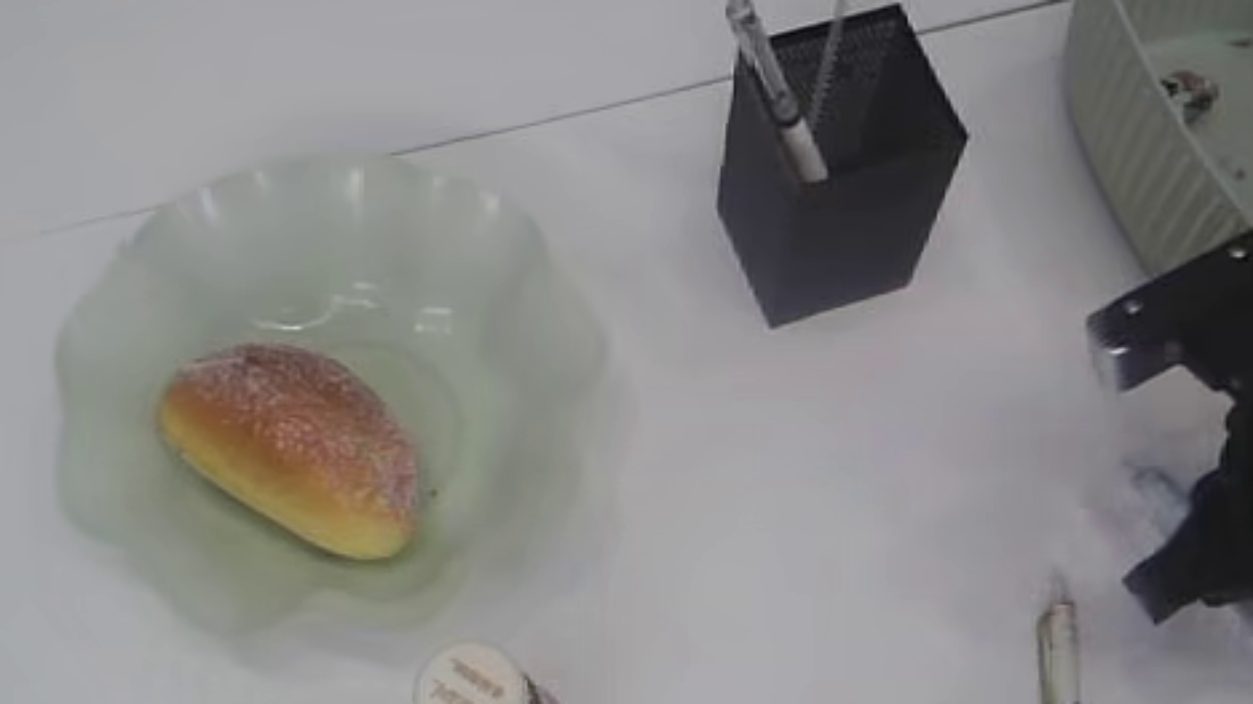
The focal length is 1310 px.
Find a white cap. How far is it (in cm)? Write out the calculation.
Pixel: (469, 691)
Edges: (416, 701), (528, 701)
Size in the image = 528 - 416 = 112 px
Actual size ≈ 3.1 cm
Depth = focal length × actual size / size in the image = 1310 × 3.1 / 112 = 36.3 cm
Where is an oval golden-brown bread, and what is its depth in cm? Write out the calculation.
Pixel: (274, 424)
Edges: (189, 365), (414, 515)
Size in the image = √((414 - 189)² + (515 - 365)²) = 270 px
Actual size ≈ 10.7 cm
Depth = focal length × actual size / size in the image = 1310 × 10.7 / 270 = 51.9 cm
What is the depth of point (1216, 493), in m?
0.456
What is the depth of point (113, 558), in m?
0.557
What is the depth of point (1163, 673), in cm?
54.7
